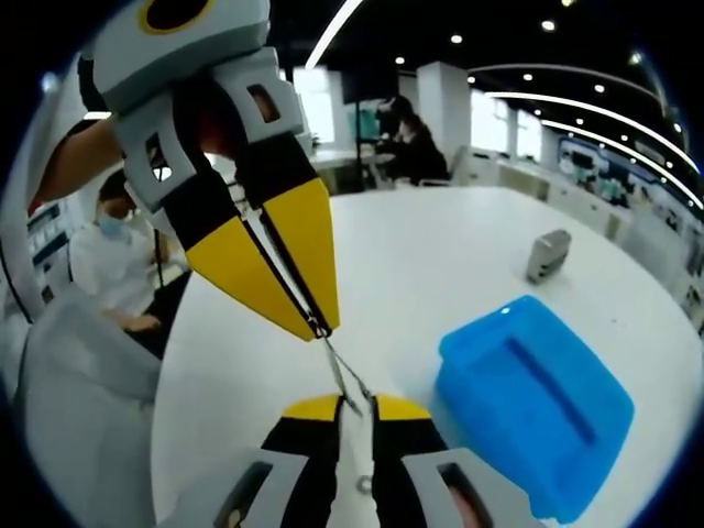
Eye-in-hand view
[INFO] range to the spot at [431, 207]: 56.4 centimeters.
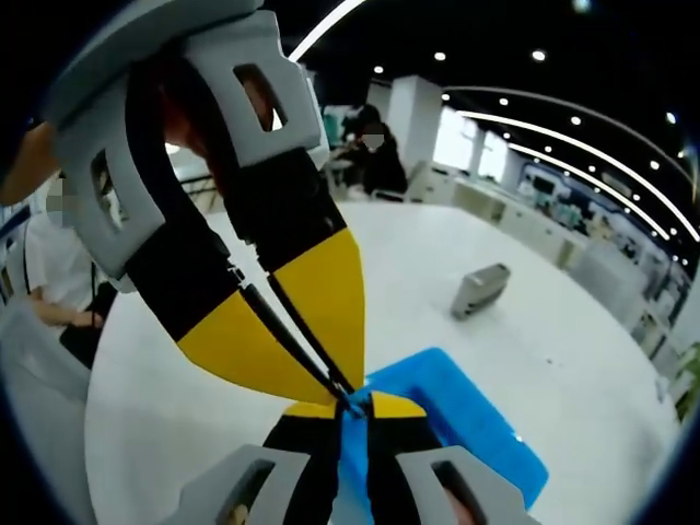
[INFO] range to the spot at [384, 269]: 40.2 centimeters.
